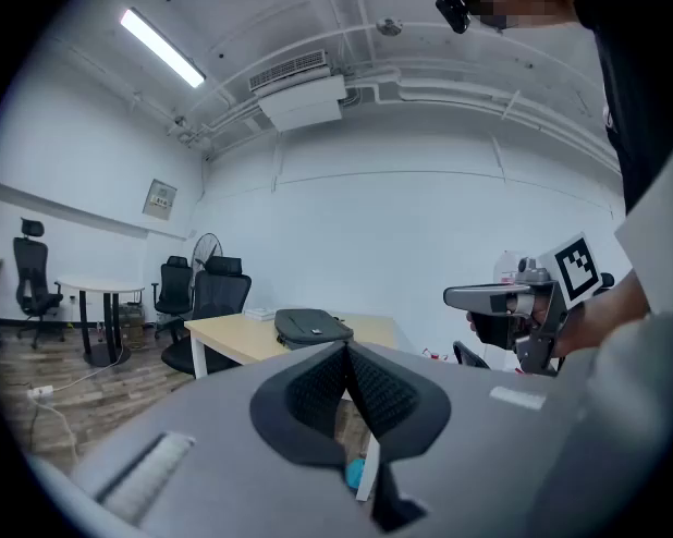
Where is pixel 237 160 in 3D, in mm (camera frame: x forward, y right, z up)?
(2086, -1567, 1694)

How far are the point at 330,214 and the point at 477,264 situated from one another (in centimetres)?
140.3

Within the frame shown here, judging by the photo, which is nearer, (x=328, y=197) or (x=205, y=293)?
(x=205, y=293)

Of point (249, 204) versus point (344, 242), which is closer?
point (344, 242)

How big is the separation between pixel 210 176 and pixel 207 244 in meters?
1.720

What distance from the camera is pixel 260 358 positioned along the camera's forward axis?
0.494 meters

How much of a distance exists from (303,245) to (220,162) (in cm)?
245.0

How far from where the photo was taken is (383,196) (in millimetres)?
1399

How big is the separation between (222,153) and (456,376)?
3.545m

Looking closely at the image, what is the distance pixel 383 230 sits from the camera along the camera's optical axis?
1.380 metres

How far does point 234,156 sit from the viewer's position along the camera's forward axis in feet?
7.003

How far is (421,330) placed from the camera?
1.226 meters

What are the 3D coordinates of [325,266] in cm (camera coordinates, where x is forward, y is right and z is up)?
(151.9, -10.6, 2.5)

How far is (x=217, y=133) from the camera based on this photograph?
1.710 m

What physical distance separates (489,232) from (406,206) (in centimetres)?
78.8

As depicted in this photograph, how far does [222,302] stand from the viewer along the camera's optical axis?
4.057 ft

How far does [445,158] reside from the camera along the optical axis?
123.6cm

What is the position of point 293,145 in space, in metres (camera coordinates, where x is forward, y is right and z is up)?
(1.780, -0.565, 1.588)

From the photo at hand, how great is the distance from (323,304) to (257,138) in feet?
8.396

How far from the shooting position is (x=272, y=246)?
1.716 m

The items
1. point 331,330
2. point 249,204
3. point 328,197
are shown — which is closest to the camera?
point 331,330

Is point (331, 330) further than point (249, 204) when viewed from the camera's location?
No

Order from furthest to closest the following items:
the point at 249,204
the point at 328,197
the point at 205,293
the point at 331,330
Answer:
the point at 249,204
the point at 328,197
the point at 205,293
the point at 331,330
